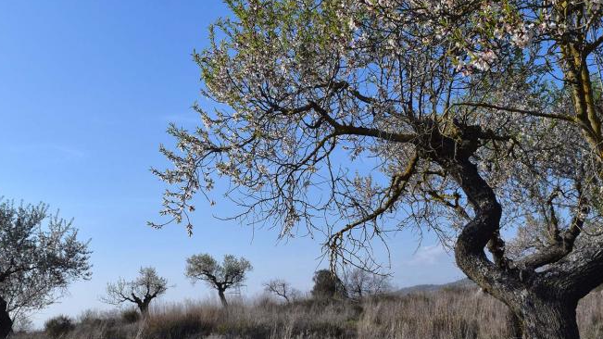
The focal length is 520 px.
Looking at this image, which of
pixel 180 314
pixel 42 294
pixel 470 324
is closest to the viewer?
pixel 470 324

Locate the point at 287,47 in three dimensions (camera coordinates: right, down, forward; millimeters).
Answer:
(-187, -1655, 7074)

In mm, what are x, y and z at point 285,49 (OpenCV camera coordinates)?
(-212, -1632, 7087)

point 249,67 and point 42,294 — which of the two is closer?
point 249,67

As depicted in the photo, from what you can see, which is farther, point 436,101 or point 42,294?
point 42,294

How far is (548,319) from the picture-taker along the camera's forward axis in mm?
6317

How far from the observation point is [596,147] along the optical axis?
6139 millimetres

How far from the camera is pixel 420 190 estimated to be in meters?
9.12

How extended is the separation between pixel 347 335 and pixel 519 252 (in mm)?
6448

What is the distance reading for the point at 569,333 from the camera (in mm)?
6275

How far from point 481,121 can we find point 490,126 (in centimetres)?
29

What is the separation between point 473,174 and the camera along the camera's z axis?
24.8ft

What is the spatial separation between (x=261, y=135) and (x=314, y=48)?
1.39m

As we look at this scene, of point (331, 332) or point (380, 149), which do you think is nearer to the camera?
point (380, 149)

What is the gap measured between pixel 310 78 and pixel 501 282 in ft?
11.9

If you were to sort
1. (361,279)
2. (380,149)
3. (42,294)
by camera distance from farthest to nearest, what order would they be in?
(361,279)
(42,294)
(380,149)

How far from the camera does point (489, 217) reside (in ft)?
23.8

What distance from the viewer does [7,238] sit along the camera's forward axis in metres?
25.7

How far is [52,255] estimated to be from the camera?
2667 centimetres

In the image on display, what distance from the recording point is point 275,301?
28289 millimetres

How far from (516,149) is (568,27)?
18.5ft

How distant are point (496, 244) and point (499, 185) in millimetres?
1295

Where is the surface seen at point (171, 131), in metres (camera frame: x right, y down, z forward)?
(-1.95, -0.58, 7.88)
